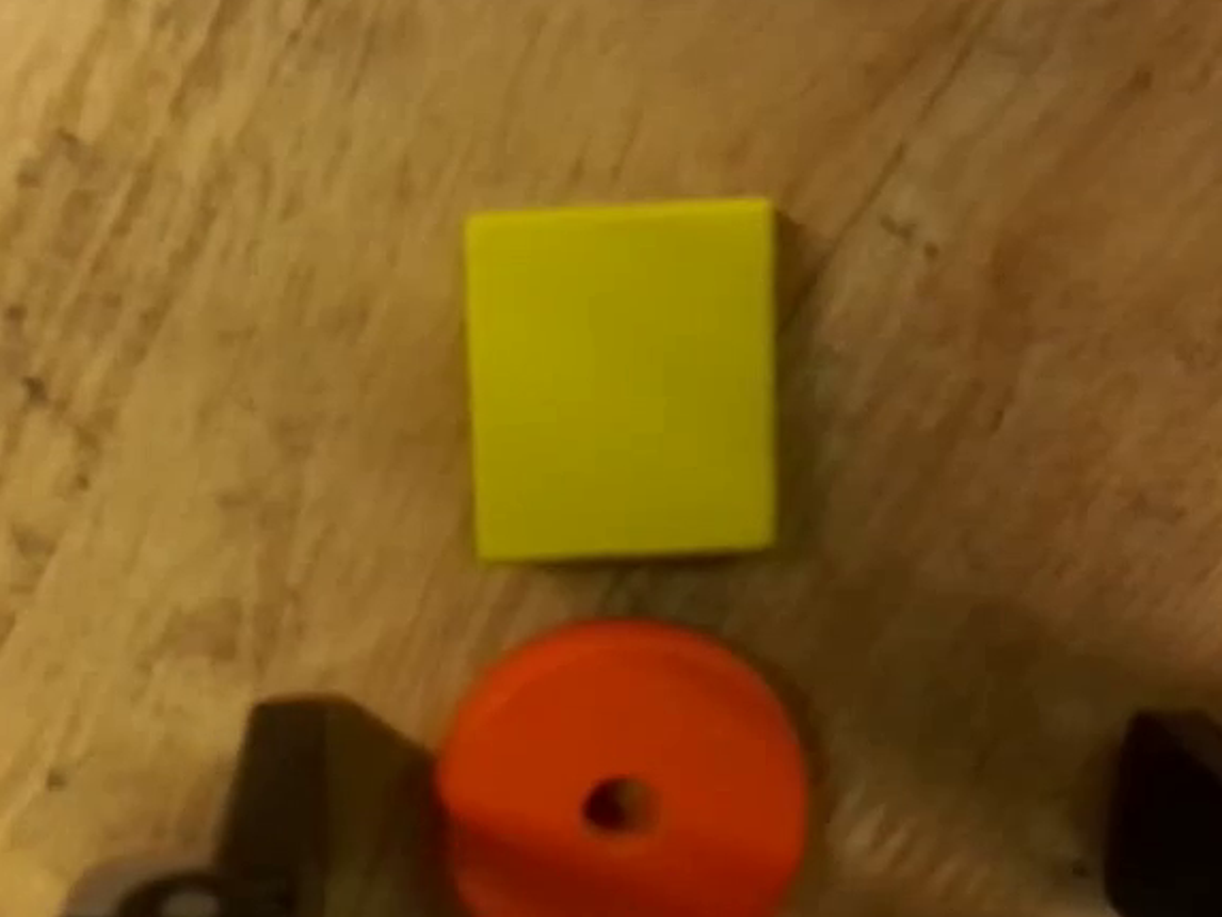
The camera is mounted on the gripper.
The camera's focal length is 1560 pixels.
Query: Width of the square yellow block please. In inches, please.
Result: 1.1 in.
